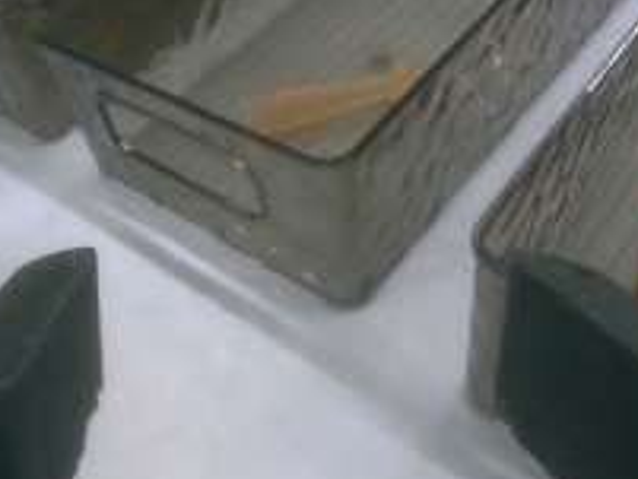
<question>Straight-line distance, the wooden spoon at <328, 103> to the spot at <496, 309>? In m, please. Leave out the unit.</question>
<answer>0.151</answer>
<question>Depth to the wooden spoon at <328, 103>, please. In m, please. Leave out the unit.</question>
<answer>0.307</answer>
<question>Determine the additional camera distance of the spot at <350, 455> over the spot at <68, 388>. In m, please. Leave out the unit.</question>
<answer>0.142</answer>
<question>For this image, determine the depth of the spot at <299, 191>. In m, please. Leave out the unit.</question>
<answer>0.213</answer>
<question>What's the depth to the spot at <138, 293>? In m, please. Leave out the unit.</question>
<answer>0.271</answer>
<question>Say how far the spot at <350, 455> is from the spot at <147, 382>. In m, please. Leave out the unit.</question>
<answer>0.077</answer>
<question>How far does the spot at <496, 309> lie from the point of view of this shot? In m, please. Leave out the unit.</question>
<answer>0.185</answer>
<question>What is the direct line distance between the spot at <68, 388> and the spot at <14, 426>? In m, please. Leave out the unit.</question>
<answer>0.016</answer>
